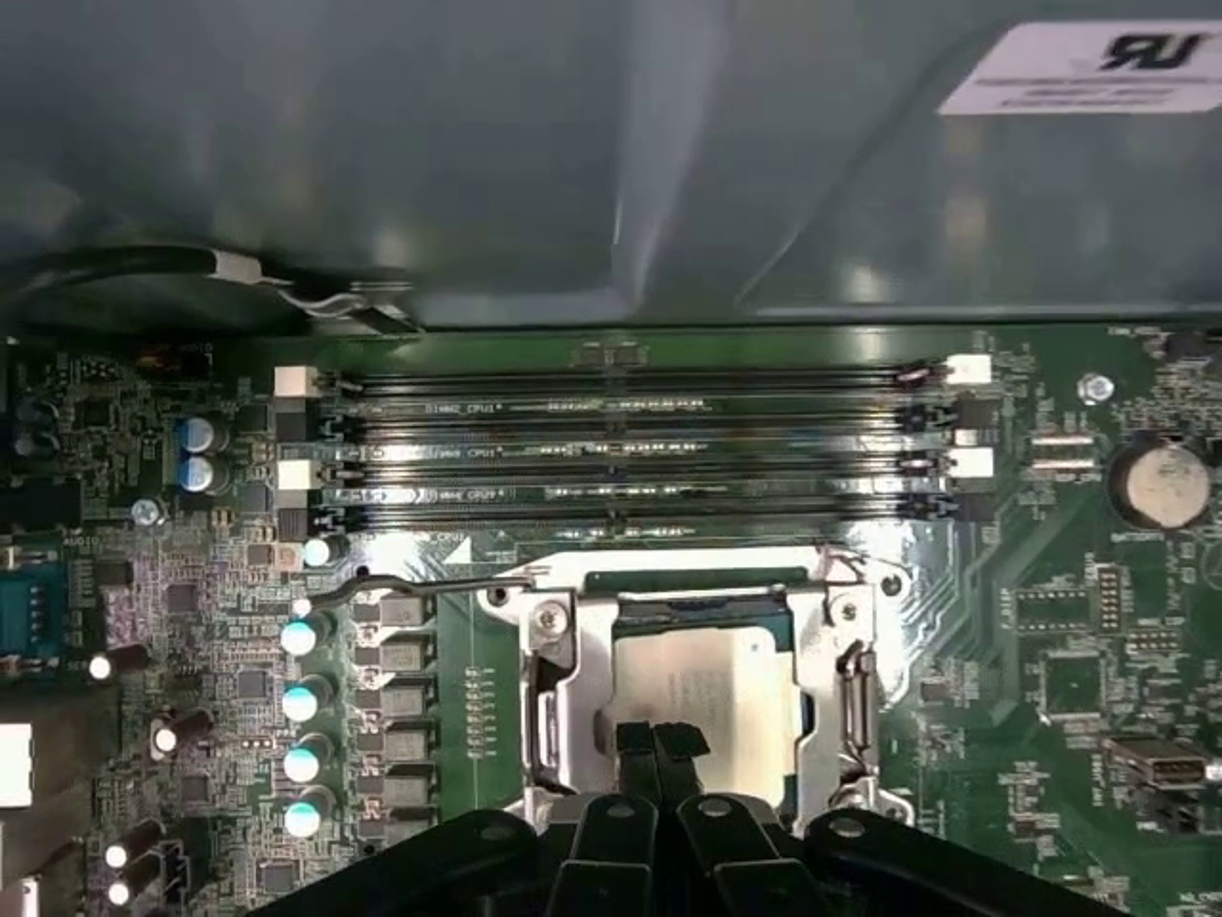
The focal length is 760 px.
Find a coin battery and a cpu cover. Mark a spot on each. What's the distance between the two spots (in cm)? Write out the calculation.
Coin battery: at (1159, 482), depth ≈ 17.8 cm
Cpu cover: at (550, 717), depth ≈ 17.3 cm
Offset across the image ≈ 15.4 cm
Depth offset = 17.8 - 17.3 = 0.5 cm
Distance = √(offset across the image² + depth offset²) = √(15.4² + 0.5²) = 15.4 cm
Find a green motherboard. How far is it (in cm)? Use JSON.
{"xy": [1070, 652], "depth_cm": 18.3}
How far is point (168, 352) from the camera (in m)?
0.17
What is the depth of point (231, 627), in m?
0.18
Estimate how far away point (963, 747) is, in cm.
18.2
